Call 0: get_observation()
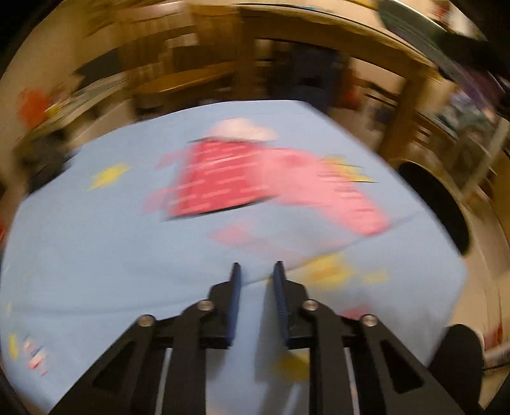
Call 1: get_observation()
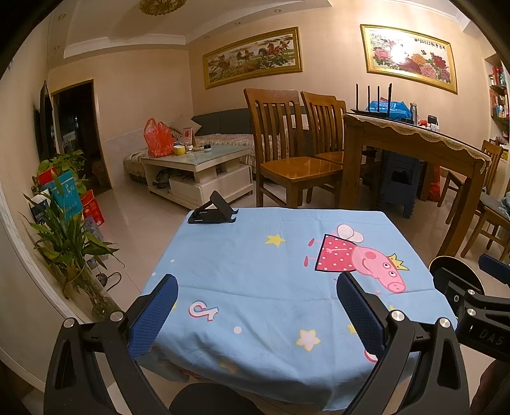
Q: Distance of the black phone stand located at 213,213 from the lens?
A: Depth: 567 millimetres.
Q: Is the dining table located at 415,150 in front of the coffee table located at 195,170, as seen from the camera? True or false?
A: True
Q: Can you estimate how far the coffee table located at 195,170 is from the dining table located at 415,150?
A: Just about 1322 millimetres.
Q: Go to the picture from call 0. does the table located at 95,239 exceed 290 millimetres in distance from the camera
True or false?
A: False
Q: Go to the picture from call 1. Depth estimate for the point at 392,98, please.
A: 1501 millimetres from the camera.
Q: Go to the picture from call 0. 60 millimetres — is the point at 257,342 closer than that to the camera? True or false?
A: False
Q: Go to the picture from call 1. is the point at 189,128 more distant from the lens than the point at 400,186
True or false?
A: True
